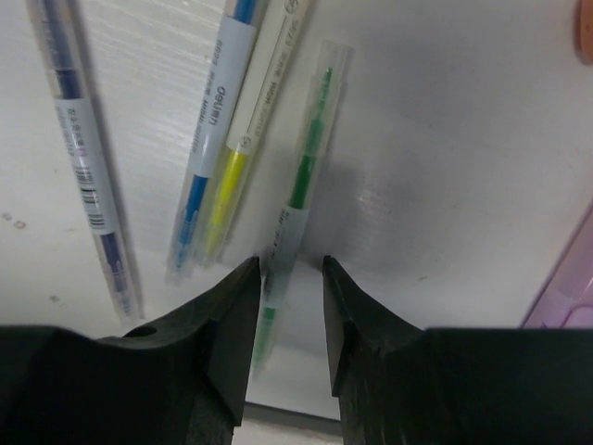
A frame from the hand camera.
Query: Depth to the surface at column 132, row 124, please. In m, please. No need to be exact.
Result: about 0.12 m
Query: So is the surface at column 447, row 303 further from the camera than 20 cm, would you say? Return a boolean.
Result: false
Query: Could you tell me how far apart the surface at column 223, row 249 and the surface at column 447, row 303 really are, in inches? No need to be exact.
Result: about 4 in
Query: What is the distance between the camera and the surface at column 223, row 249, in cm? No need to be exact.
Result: about 14 cm
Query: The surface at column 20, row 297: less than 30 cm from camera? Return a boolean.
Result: true
